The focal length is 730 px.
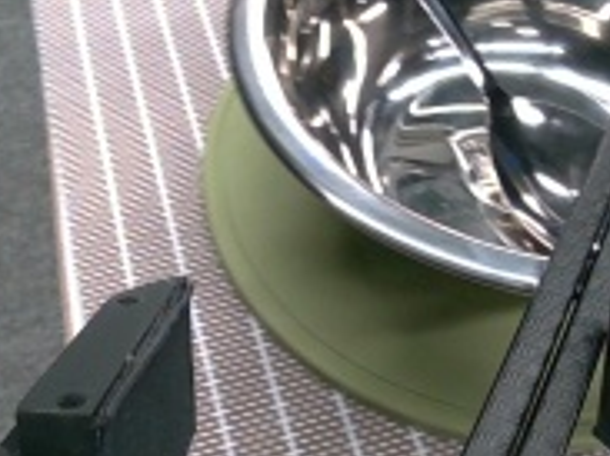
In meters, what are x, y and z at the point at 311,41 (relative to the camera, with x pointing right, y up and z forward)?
(0.002, 0.044, 0.178)

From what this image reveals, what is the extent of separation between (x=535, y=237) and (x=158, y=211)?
0.312 ft

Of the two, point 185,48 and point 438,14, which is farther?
point 185,48

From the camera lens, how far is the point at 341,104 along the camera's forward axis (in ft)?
0.612

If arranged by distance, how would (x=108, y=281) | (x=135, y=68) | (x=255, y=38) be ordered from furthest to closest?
(x=135, y=68) → (x=108, y=281) → (x=255, y=38)

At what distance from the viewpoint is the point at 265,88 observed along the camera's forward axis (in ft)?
0.459

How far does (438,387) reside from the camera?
0.495ft

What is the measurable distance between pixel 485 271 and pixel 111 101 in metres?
0.140

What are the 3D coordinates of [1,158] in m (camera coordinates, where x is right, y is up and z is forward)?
(-0.455, 0.103, 1.120)

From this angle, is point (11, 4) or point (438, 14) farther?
point (11, 4)

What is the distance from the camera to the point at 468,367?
6.00 inches

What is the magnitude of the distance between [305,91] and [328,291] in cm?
4.7

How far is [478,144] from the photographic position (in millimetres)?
190

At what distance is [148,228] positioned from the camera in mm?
188

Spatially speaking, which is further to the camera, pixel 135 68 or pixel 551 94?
pixel 135 68

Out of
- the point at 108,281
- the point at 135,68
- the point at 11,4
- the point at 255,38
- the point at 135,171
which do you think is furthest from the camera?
the point at 11,4

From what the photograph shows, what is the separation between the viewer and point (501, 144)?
178mm

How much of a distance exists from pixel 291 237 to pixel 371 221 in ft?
0.185

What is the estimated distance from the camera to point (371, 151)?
190 mm

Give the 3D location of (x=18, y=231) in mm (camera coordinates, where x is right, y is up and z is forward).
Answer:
(-402, -6, 1036)

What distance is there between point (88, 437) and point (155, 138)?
0.488 ft

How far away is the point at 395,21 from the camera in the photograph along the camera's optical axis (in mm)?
195

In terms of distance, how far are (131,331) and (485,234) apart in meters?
0.112
